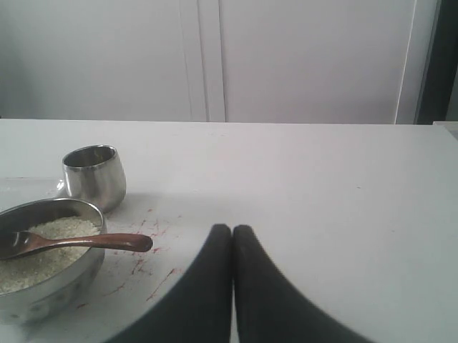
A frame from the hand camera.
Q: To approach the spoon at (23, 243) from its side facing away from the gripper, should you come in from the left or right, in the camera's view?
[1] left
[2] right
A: [1]
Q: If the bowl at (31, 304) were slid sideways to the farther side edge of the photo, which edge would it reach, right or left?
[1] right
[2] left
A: [1]
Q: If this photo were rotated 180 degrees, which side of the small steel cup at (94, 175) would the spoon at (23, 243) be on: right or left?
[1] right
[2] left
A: [1]
